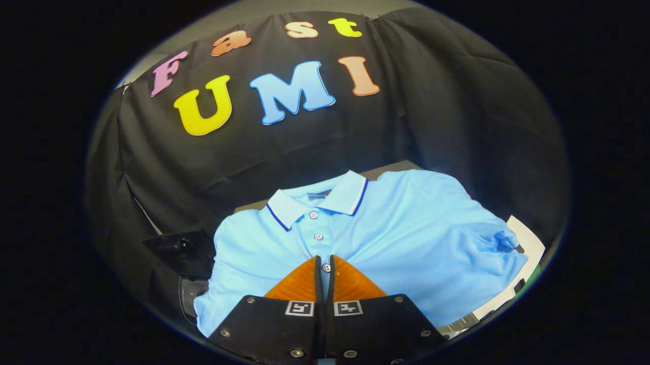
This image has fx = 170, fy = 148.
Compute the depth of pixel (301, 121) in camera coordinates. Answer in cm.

Looks like 70.2 centimeters.

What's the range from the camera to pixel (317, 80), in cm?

Around 62.0 centimeters.

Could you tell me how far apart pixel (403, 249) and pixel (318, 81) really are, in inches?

Straight line: 32.1 inches.

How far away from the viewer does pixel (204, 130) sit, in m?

I'd say 0.578 meters.

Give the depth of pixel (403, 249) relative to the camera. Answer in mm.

It's roughly 148 millimeters from the lens.

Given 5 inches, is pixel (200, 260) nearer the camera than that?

nope

